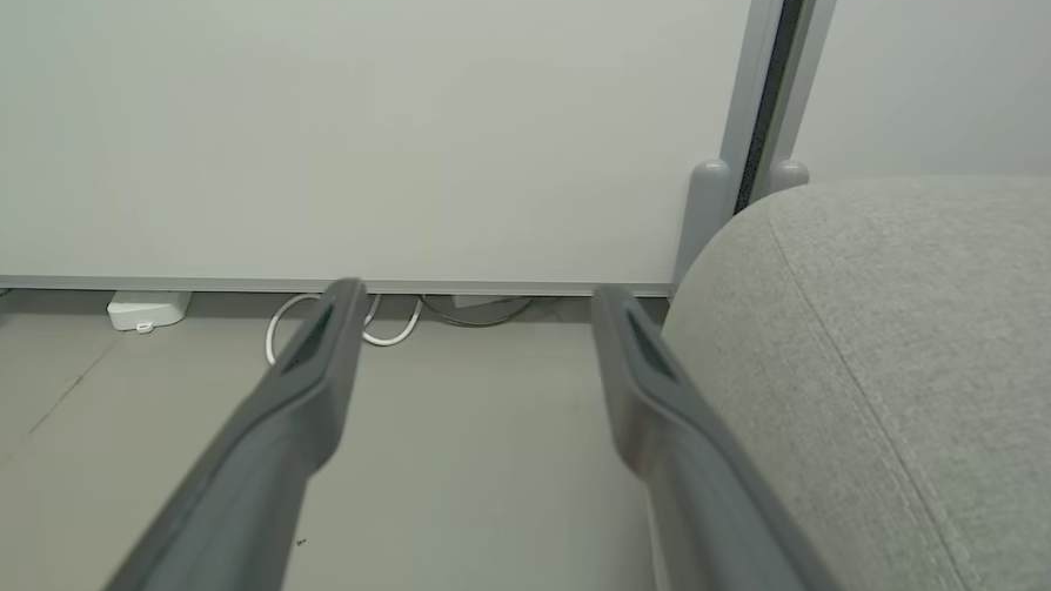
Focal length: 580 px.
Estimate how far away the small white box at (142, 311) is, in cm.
73.6
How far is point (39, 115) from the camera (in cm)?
61.9
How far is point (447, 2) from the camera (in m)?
0.531
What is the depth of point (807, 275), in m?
0.273
